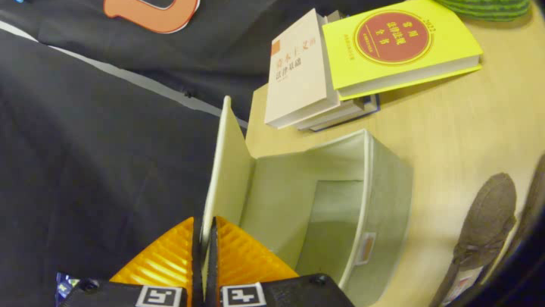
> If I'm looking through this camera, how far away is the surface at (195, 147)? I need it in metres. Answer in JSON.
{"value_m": 1.015}
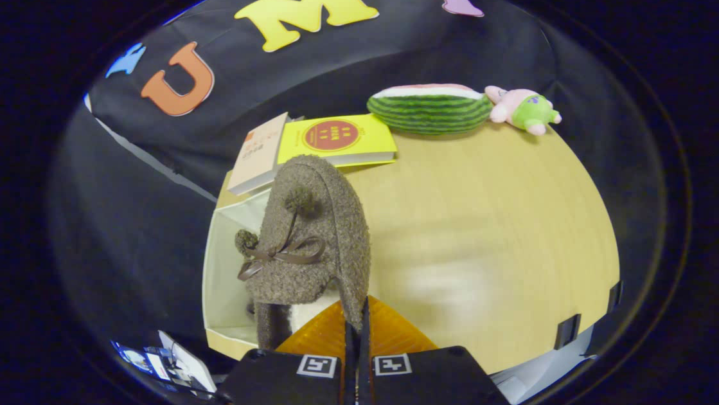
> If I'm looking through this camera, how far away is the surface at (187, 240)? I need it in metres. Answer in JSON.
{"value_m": 0.752}
